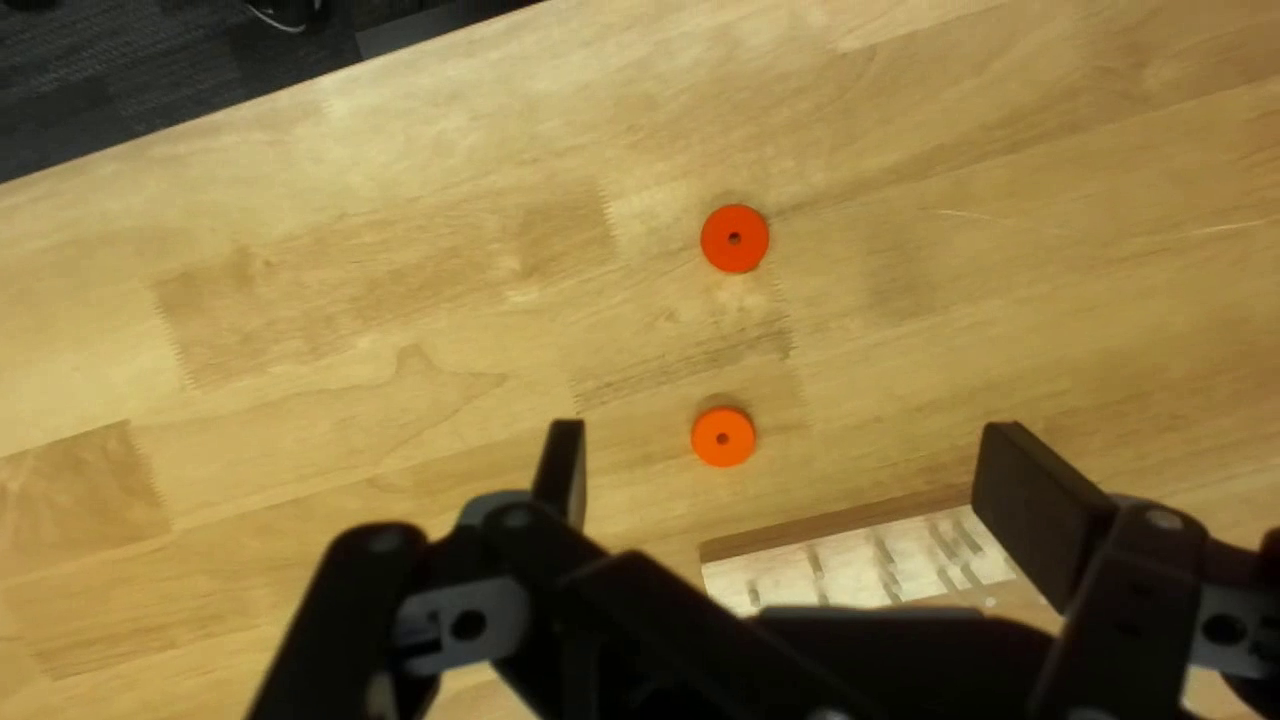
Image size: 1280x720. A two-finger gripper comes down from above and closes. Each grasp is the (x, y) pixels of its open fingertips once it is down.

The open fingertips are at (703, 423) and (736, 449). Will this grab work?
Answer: No

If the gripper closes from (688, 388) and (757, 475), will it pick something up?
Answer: Yes

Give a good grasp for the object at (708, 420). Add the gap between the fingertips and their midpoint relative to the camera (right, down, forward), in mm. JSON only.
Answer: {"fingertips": [[673, 441], [770, 423]], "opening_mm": 58, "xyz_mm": [46, 40, 431]}

